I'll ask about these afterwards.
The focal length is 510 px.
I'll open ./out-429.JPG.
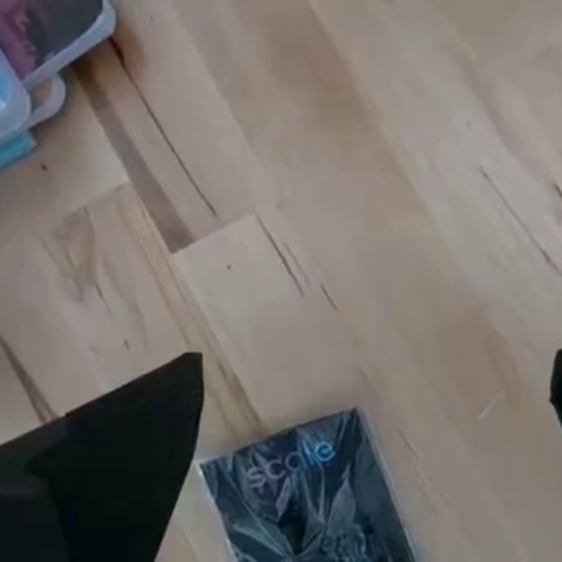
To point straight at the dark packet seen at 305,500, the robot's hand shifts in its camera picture down.
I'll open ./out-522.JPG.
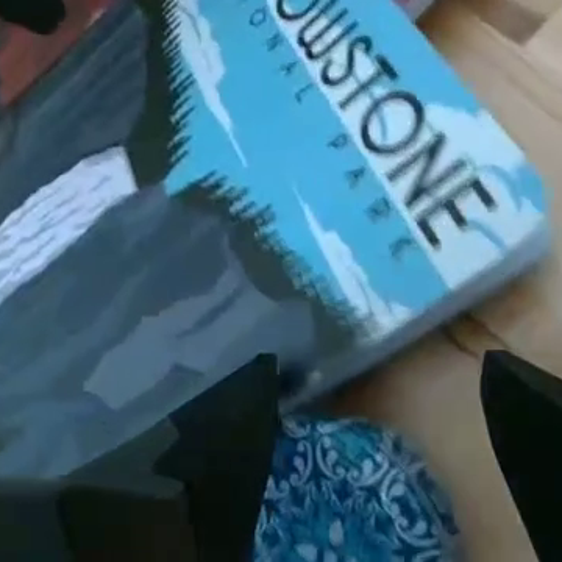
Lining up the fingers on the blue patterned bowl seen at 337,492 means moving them 1 cm to the left and 2 cm down.
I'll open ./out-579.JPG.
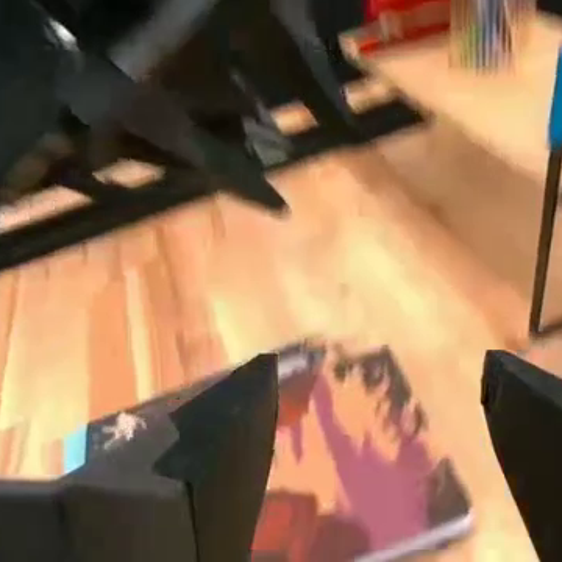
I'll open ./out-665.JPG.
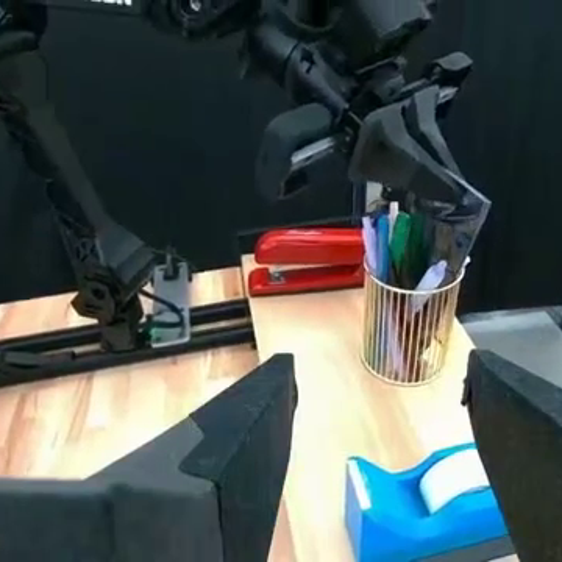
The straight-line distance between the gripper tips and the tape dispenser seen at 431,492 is 22 cm.
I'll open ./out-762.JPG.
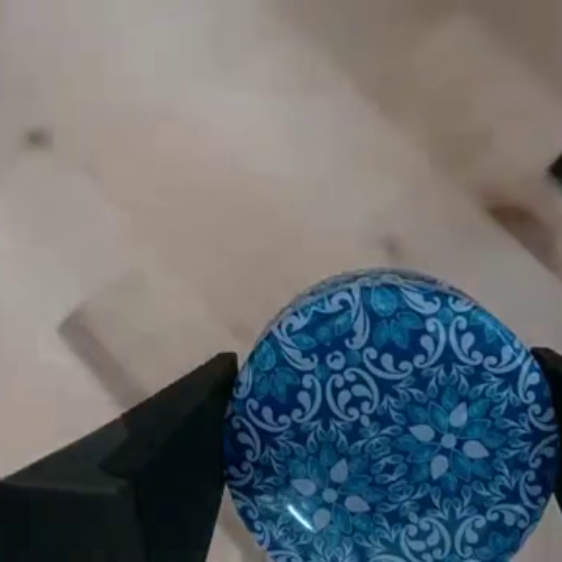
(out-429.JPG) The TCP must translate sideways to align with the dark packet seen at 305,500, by 2 cm to the left.
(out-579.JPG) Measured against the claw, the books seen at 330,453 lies left.
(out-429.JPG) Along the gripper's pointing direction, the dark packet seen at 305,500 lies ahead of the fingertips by 4 cm.
